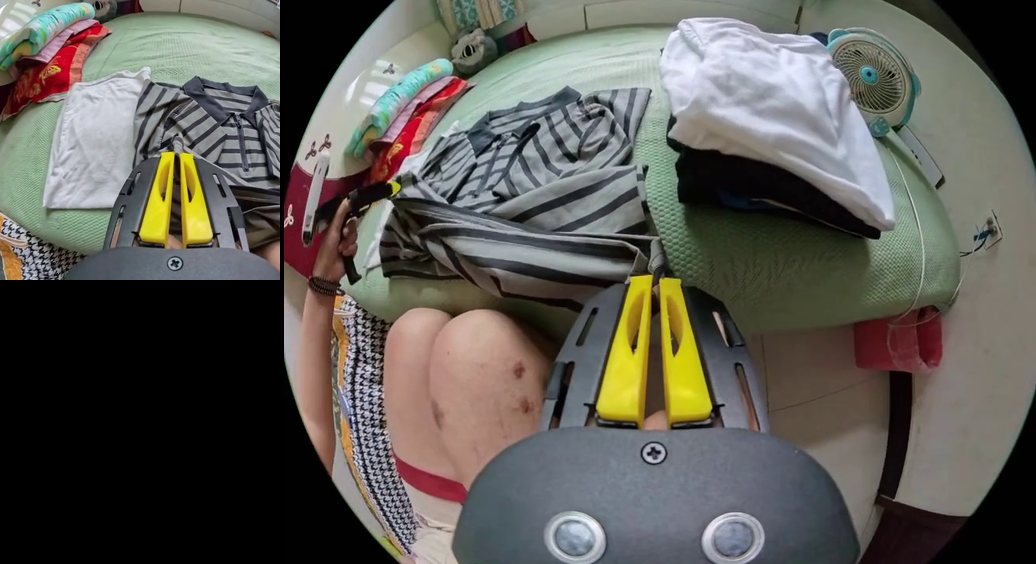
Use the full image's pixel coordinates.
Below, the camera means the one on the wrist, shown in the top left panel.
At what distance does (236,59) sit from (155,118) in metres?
0.55

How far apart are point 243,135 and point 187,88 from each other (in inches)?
8.51

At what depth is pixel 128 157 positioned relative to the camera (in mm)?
319

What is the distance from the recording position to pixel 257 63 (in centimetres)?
45.6

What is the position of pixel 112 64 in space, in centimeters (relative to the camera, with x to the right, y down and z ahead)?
(-13.6, -32.6, 55.6)

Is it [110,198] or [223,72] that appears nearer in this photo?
[110,198]

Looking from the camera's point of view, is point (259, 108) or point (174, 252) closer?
point (174, 252)

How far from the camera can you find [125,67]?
1.696 ft

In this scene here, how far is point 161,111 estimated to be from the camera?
333 mm

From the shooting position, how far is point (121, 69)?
51.7 centimetres

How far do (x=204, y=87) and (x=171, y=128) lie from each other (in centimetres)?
19.9

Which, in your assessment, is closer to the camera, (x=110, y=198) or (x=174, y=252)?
(x=174, y=252)

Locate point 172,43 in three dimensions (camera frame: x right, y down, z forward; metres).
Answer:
(0.126, -0.486, 0.582)

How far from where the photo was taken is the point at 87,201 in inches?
11.76

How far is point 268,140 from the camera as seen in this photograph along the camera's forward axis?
266 mm

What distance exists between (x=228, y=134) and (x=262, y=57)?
697mm

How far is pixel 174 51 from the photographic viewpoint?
530mm
